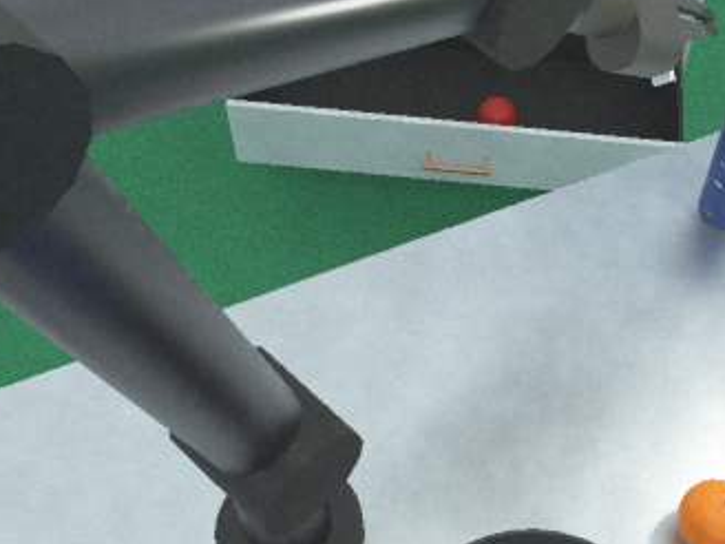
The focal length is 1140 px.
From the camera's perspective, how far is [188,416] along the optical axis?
62.2 centimetres

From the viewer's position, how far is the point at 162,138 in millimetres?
2217

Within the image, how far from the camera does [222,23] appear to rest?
0.47 meters

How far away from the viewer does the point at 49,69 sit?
0.37 metres

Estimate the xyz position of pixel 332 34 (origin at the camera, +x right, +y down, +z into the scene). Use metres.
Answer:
(-0.012, -0.107, 0.523)

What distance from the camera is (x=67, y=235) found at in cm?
45.2

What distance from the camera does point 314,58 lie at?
0.52m

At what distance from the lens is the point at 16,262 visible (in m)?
0.45

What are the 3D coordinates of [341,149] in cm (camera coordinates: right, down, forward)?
(-3.1, -20.1, 189.9)

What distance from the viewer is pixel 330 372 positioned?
3.338 feet

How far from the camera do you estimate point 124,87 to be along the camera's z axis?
43.3 cm
